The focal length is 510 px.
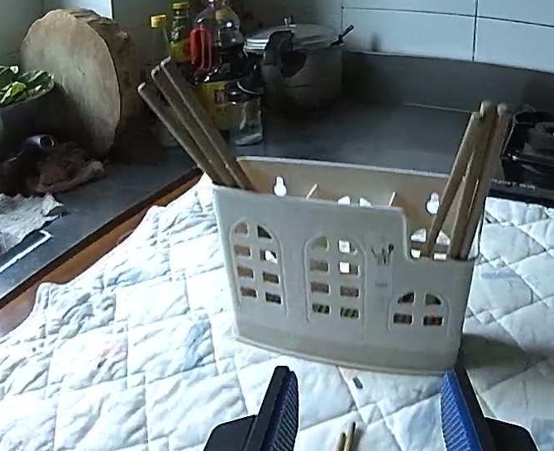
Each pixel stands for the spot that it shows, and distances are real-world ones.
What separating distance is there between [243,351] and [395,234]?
6.69 inches

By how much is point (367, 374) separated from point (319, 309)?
6.4 centimetres

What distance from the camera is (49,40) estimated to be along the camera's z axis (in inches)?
34.24

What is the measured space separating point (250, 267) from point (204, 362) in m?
0.09

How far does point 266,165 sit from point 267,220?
6.6 centimetres

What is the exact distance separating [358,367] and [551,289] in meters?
0.22

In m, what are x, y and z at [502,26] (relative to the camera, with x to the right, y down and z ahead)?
(0.480, -0.452, 0.988)

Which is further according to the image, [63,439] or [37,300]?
[37,300]

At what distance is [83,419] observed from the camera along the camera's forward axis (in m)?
0.35

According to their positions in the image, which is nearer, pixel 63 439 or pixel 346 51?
pixel 63 439

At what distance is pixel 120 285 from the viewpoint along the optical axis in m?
0.52

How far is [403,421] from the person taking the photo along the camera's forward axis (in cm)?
32.8

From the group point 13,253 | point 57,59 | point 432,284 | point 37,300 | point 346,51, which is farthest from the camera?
point 346,51

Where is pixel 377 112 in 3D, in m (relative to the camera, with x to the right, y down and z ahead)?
(0.217, -0.252, 1.095)

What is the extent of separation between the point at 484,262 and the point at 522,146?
413 millimetres

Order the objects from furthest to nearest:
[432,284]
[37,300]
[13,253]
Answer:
[13,253], [37,300], [432,284]

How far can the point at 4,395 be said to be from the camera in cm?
38.4

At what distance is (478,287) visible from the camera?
46.0cm

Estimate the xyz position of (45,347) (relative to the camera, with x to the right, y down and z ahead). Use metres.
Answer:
(-0.225, 0.110, 0.442)

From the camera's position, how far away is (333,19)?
1176mm

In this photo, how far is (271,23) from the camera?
125.7cm

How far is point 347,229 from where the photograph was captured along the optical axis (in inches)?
13.00

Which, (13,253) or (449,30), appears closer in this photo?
(13,253)
